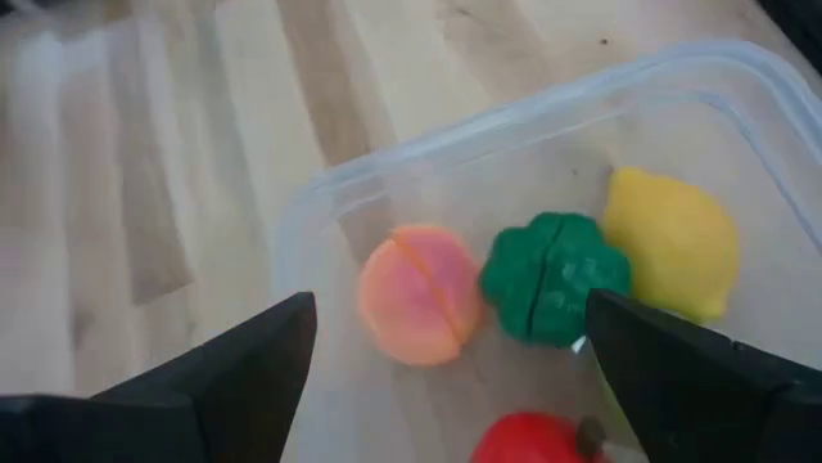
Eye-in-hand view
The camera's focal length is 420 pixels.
How much further along its pointing direction must the tool tip go to reach the level of the yellow lemon near (671, 242)? Answer in metres. Round it.

0.03 m

How far must I translate sideways so my jaws align with the yellow lemon near (671, 242)? Answer in metres. Round it.

right: 0.08 m

